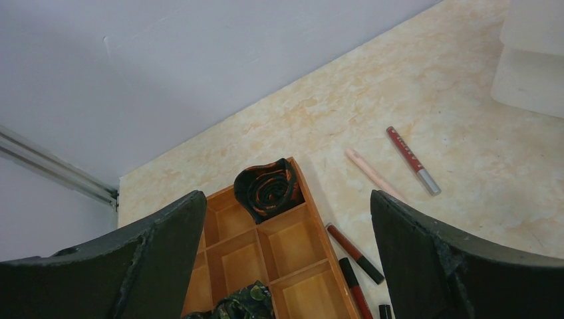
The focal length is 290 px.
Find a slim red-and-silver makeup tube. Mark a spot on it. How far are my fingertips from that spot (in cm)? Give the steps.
Where the fingertips would meet: at (286, 196), depth ≈ 14.9 cm
Slim red-and-silver makeup tube: at (425, 179), depth ≈ 40.8 cm
Ahead = object depth - fingertip depth = 40.8 - 14.9 = 25.9 cm
Right of the fingertips ≈ 19.9 cm
Down from the fingertips ≈ 0.9 cm
Distance = √(ahead² + right² + down²) = √(25.9² + 19.9² + 0.9²) = 32.7 cm
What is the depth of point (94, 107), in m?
0.526
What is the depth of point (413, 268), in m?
0.097
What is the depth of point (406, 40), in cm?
57.8
